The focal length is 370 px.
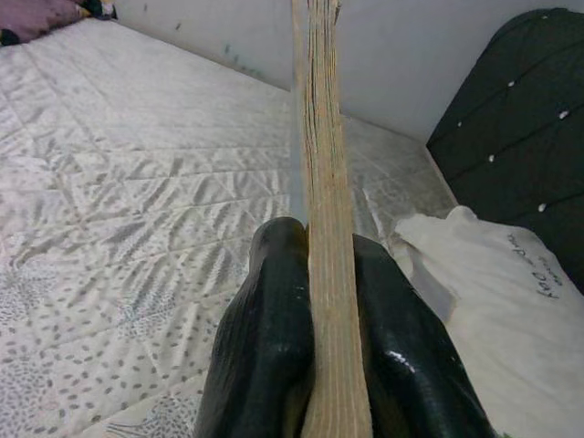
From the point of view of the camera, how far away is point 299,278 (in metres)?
0.066

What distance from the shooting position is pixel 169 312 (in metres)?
0.498

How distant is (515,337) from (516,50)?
948mm

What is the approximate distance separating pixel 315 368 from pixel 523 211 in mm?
979

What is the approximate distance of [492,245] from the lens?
25.63 inches

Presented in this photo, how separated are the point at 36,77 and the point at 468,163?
1.172 m

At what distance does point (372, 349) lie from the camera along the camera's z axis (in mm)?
60

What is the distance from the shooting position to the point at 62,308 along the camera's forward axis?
449 millimetres

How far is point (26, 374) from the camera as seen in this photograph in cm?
38.5

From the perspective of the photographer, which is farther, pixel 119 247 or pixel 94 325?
pixel 119 247

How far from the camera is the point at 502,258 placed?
622 millimetres

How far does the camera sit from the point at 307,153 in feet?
0.280

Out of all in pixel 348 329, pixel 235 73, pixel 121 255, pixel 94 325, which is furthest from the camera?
pixel 235 73

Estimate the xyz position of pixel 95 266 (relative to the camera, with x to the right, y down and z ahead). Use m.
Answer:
(-0.276, 0.068, 0.512)

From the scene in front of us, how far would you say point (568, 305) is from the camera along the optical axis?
0.549 m

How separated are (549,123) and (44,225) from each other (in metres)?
1.057

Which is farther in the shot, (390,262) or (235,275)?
(235,275)

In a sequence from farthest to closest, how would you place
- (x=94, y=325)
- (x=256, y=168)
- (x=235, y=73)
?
(x=235, y=73)
(x=256, y=168)
(x=94, y=325)

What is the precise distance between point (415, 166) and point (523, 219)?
0.443 m

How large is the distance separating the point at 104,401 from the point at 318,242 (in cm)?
42.6

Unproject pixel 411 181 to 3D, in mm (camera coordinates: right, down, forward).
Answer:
(364, -114, 1144)

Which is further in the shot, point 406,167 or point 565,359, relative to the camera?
point 406,167

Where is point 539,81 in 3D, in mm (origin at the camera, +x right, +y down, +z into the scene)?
(635, -353, 950)
